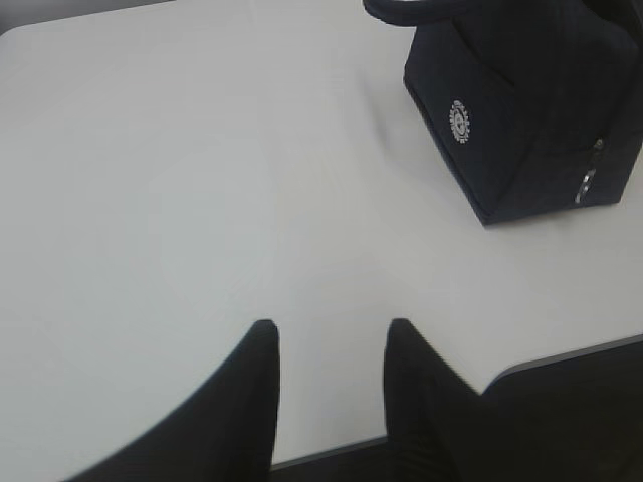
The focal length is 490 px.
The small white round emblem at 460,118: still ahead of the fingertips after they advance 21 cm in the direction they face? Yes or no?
yes

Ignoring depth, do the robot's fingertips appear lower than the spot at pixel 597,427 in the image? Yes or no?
no

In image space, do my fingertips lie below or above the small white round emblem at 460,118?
below

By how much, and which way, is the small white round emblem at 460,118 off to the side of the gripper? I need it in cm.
right by 11

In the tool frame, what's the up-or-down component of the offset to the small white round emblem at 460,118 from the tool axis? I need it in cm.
up by 1

